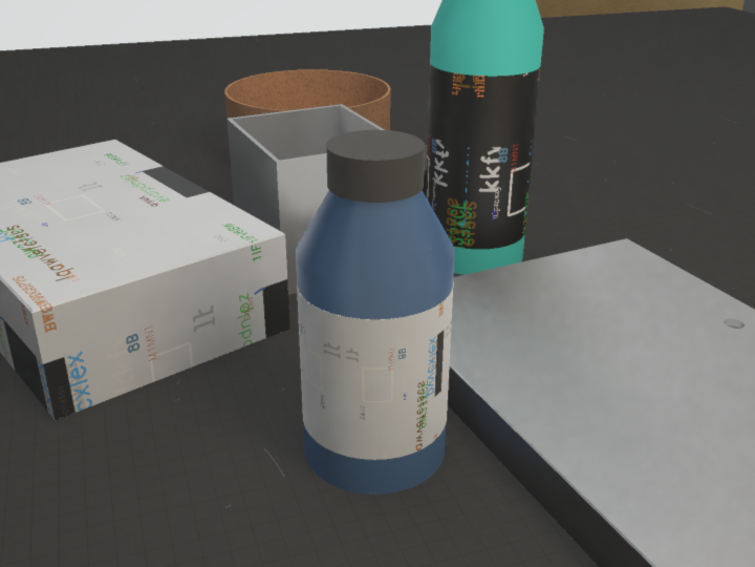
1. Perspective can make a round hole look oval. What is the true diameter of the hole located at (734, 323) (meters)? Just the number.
0.008
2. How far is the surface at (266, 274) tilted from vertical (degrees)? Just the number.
0
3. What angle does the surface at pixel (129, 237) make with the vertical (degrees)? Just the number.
90
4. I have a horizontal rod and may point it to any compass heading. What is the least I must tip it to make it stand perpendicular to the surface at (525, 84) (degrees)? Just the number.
0
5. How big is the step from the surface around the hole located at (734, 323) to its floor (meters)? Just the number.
0.003
